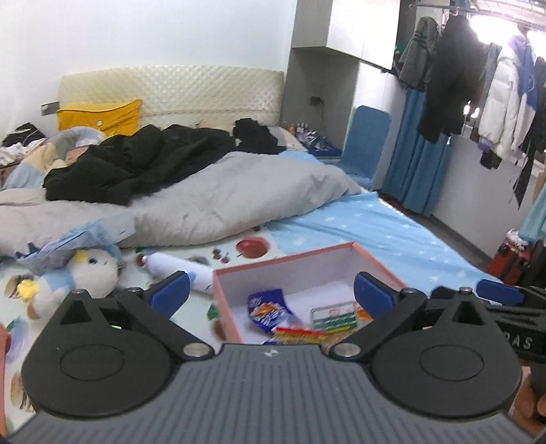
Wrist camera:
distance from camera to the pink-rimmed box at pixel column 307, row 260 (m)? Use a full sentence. In this image, the depth of the pink-rimmed box at pixel column 307, row 260 is roughly 0.54 m.
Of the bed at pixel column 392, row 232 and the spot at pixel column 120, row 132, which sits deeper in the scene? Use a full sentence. When the bed at pixel column 392, row 232 and the spot at pixel column 120, row 132 are compared by camera distance, the farther is the spot at pixel column 120, row 132.
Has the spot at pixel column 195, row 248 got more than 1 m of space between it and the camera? no
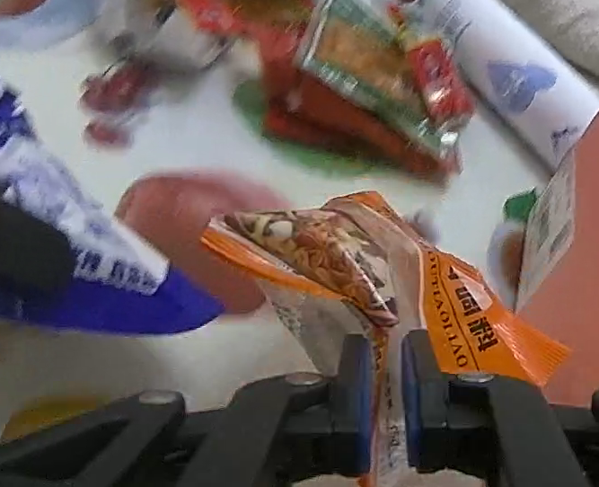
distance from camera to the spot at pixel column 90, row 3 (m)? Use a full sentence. In this image, the depth of the spot at pixel column 90, row 3 is roughly 0.39 m.
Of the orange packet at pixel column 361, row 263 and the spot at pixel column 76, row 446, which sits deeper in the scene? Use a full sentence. When the orange packet at pixel column 361, row 263 and the spot at pixel column 76, row 446 are compared by camera distance, the farther is the orange packet at pixel column 361, row 263.
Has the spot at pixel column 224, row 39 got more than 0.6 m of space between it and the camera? no
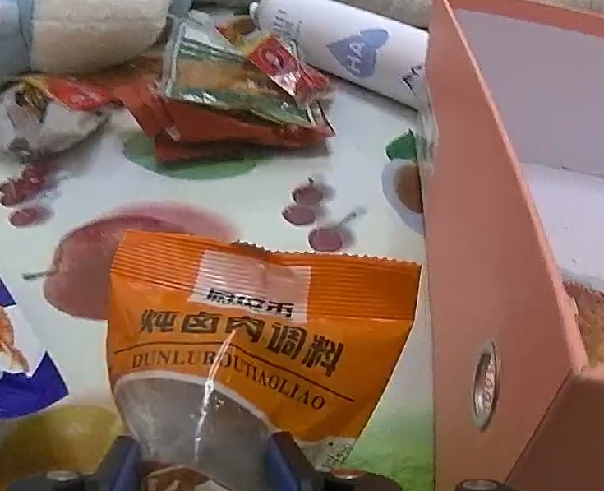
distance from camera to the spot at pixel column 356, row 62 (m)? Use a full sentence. In this image, the depth of the spot at pixel column 356, row 62 is roughly 0.45 m.
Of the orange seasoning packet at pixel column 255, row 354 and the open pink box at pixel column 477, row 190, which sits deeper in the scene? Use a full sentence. When the orange seasoning packet at pixel column 255, row 354 and the open pink box at pixel column 477, row 190 are compared by camera distance, the farther is the open pink box.
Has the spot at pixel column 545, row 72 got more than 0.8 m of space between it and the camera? no
